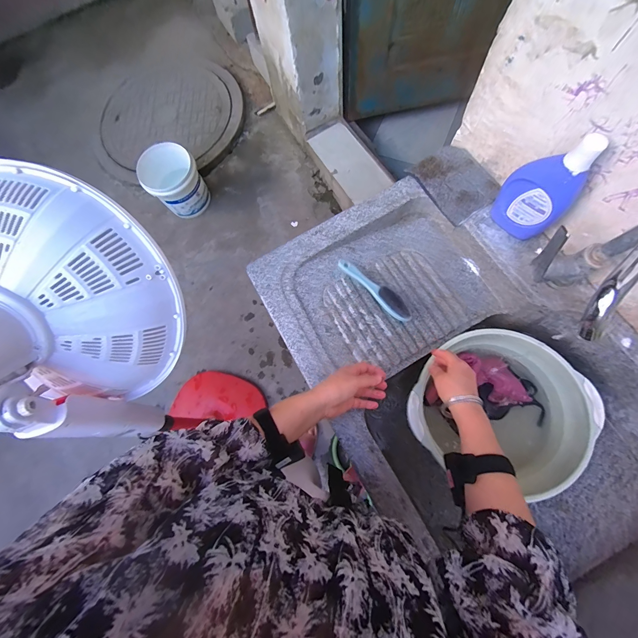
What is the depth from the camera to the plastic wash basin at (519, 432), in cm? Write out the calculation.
Opposite edges: (418, 377), (594, 449)
Actual size parallel to the image plane ≈ 37.9 cm
Apparent size = √((594 - 418)² + (449 - 377)²) = 190 px
Focal length ≈ 300 px
Distance = focal length · actual size / apparent size = 300 · 37.9 / 190 = 59.8 cm
